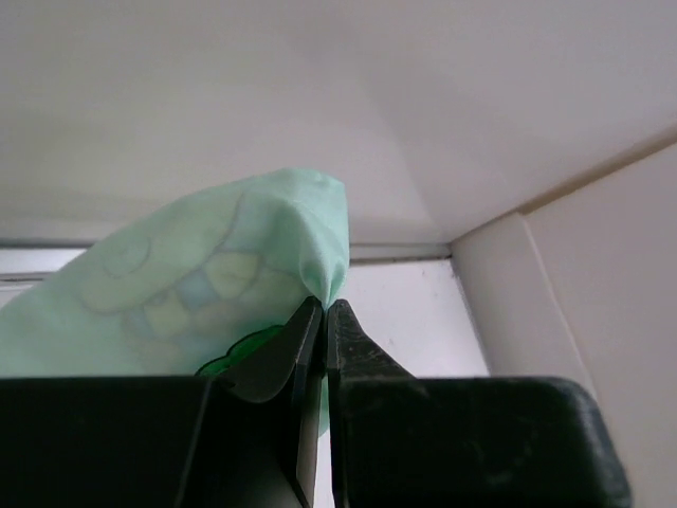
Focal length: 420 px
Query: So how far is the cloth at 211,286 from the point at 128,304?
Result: 4.0 centimeters
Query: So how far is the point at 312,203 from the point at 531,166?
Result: 46.7 centimeters
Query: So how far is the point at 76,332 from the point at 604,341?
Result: 77.5 centimeters
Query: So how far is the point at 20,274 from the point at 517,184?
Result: 60.1 centimeters
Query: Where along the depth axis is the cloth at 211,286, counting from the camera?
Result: 17.3 centimeters
